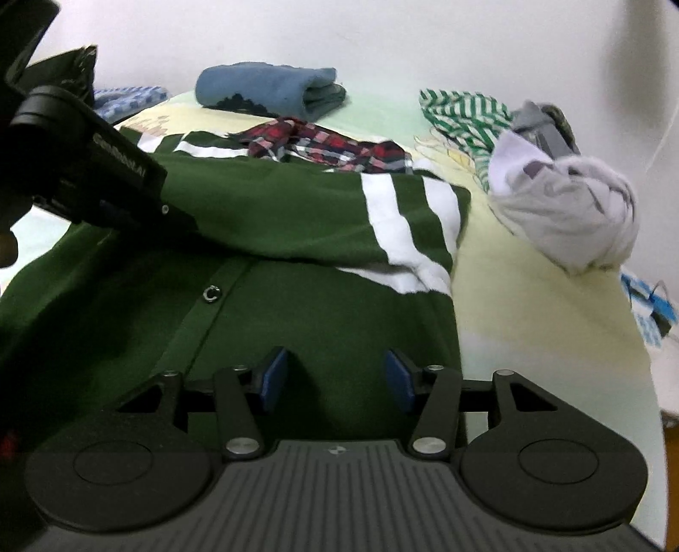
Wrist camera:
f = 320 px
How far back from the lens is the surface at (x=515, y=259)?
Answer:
0.259 meters
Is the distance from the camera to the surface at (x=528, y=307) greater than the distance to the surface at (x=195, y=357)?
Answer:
Yes
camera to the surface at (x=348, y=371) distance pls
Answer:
0.149 meters
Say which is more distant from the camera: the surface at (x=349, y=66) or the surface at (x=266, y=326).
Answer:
The surface at (x=349, y=66)
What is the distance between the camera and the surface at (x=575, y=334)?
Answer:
0.205 meters
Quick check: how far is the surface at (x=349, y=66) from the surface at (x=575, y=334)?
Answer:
0.568 meters
